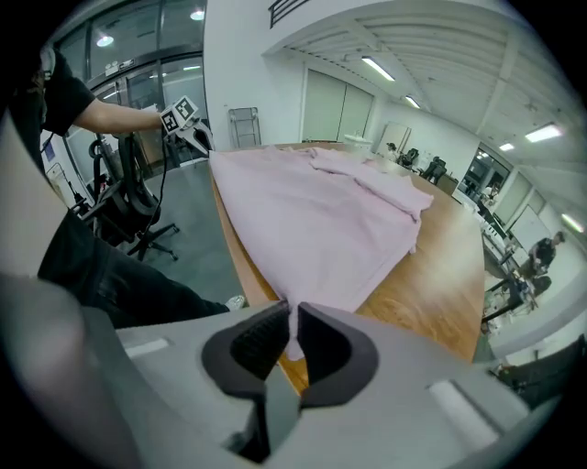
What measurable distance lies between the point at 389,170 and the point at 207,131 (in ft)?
2.499

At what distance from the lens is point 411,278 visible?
176 mm

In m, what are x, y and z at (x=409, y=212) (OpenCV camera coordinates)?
(0.279, -0.054, 0.277)

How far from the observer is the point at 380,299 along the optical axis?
0.504 ft

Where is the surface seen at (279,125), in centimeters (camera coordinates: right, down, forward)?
(-39.7, -278.1, 298.8)

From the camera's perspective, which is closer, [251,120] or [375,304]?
[375,304]

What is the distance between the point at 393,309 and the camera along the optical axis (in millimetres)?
145

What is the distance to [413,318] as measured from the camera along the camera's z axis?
0.441 feet

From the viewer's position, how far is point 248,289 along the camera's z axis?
0.523 feet

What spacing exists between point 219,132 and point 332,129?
360.7cm

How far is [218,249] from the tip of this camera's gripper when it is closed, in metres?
1.202

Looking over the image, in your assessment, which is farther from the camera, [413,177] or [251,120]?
[251,120]

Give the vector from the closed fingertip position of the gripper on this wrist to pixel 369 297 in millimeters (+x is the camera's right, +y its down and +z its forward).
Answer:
(102, 28, 49)

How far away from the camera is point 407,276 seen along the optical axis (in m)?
0.180

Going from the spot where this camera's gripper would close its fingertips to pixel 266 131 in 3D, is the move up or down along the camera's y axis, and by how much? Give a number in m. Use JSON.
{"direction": "up", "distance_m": 2.613}

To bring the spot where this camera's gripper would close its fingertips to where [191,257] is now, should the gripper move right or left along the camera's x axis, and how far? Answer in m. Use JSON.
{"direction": "left", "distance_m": 0.881}

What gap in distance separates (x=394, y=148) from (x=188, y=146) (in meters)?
4.996

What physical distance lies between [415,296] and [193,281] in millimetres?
1211

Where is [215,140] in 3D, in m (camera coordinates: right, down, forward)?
(-1.750, -2.088, 2.472)

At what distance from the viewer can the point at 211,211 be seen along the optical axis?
4.816ft

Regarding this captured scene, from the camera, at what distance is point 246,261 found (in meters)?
0.185

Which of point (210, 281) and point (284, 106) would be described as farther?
point (284, 106)

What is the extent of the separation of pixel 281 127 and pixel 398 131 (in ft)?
16.331

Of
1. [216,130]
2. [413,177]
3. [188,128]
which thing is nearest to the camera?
[188,128]

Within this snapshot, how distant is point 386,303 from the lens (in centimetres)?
15.1

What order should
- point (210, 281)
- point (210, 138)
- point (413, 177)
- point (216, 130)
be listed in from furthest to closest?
1. point (216, 130)
2. point (210, 281)
3. point (413, 177)
4. point (210, 138)

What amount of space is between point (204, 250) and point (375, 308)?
1.299 meters
